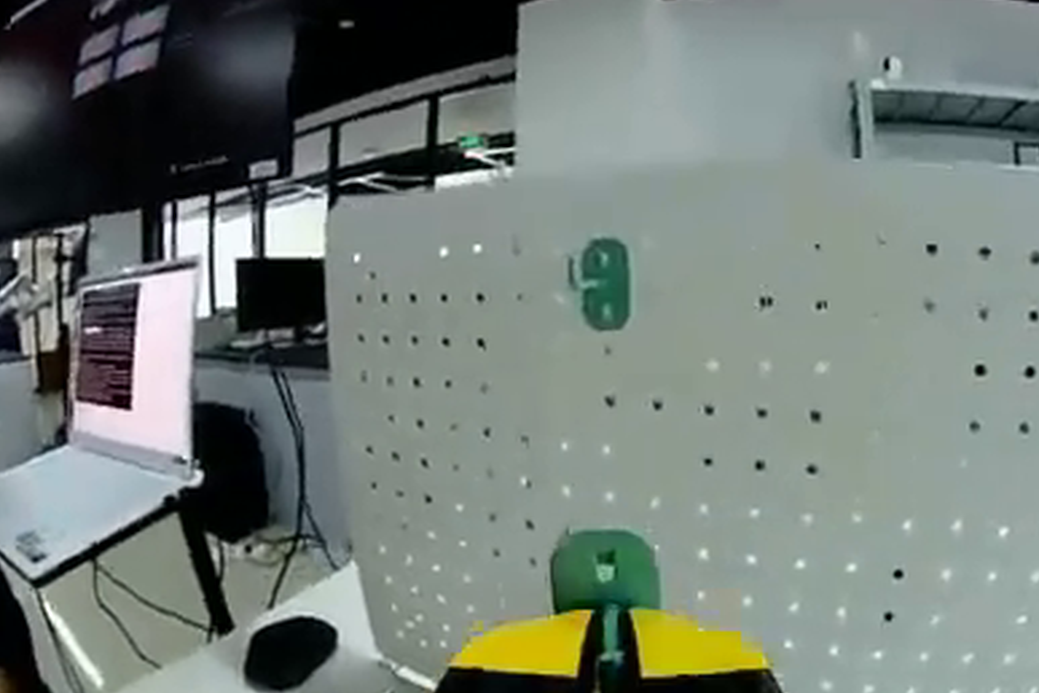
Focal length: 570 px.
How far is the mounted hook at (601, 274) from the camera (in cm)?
28.5
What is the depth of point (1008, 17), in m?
1.957
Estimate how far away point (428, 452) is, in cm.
34.3
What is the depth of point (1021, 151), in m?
2.086
